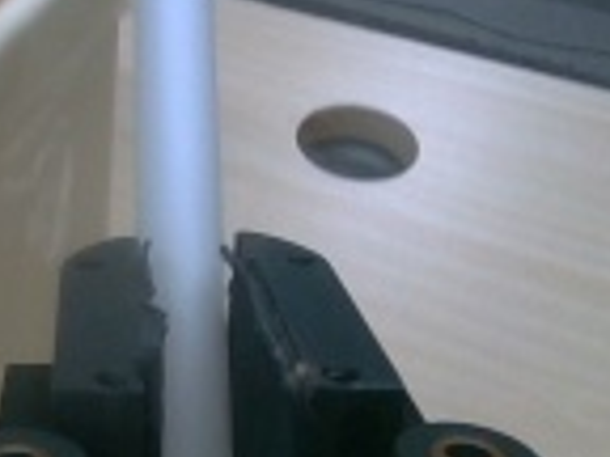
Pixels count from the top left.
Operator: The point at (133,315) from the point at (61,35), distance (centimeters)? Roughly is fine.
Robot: 13 centimeters
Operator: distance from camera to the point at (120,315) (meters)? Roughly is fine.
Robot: 0.08 meters
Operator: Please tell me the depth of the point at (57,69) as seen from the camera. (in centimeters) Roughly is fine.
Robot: 20 centimeters
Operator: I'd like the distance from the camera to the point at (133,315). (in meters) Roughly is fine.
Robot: 0.08 meters
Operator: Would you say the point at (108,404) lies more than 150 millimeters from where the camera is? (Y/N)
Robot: N
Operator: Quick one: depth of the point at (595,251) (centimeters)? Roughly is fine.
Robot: 37 centimeters
